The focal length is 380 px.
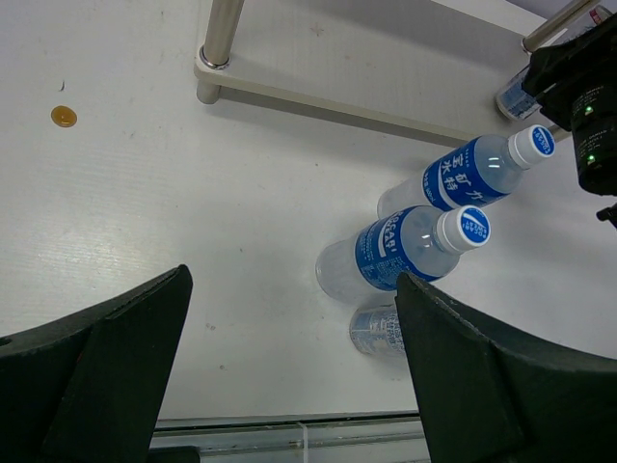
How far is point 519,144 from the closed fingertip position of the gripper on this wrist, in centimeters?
25.5

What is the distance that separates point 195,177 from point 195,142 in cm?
4.1

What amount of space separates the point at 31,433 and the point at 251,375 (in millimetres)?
331

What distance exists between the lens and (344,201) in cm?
46.6

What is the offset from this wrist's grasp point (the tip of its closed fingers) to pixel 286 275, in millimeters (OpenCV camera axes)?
(-16, 28, 268)

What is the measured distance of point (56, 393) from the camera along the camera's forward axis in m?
0.07

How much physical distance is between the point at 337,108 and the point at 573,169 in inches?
19.02

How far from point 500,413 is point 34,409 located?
0.08 m

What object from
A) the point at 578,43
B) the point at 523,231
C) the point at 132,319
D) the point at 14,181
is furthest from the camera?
the point at 523,231

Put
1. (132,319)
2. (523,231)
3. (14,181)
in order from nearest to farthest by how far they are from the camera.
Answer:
(132,319), (14,181), (523,231)

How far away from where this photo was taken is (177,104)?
0.42 metres

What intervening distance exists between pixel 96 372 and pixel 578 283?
2.261 feet

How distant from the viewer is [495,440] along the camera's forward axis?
0.238 feet

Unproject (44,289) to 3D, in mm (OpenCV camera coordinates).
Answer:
(-234, 50, 333)

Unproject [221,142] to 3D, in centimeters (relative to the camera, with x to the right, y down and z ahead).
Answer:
(-9.7, -10.4, 42.7)

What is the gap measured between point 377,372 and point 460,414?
36.3cm

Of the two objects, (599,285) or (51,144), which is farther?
(599,285)

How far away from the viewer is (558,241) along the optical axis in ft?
1.94

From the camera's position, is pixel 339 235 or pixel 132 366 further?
pixel 339 235

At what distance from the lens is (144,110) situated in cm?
40.3

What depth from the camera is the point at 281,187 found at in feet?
1.44

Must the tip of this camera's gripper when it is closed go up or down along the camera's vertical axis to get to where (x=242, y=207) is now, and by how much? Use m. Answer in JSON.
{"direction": "up", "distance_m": 0.046}

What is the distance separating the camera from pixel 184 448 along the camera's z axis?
13.21 inches

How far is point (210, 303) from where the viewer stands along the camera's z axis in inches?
15.01

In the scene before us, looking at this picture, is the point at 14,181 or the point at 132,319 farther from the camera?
the point at 14,181

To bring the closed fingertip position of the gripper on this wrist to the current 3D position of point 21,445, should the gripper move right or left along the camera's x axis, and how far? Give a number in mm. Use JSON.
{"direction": "left", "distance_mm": 45}

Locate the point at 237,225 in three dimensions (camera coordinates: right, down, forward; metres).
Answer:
(-0.075, -0.010, 0.411)
